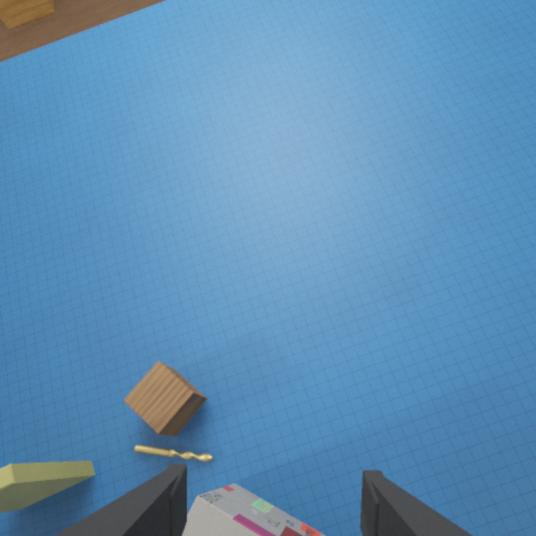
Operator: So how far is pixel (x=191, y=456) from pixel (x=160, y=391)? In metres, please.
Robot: 0.055m
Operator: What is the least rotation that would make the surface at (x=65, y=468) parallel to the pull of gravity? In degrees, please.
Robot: 0 deg
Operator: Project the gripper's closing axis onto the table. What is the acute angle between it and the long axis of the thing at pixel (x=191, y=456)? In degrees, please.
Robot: 5 deg
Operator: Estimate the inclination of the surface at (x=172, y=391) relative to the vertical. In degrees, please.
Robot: 90 deg
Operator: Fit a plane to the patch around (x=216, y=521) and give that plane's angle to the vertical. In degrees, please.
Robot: 90 deg
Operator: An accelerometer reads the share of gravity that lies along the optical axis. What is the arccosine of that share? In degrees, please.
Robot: 25 deg
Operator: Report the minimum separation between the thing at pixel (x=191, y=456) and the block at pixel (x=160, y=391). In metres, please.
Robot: 0.009m
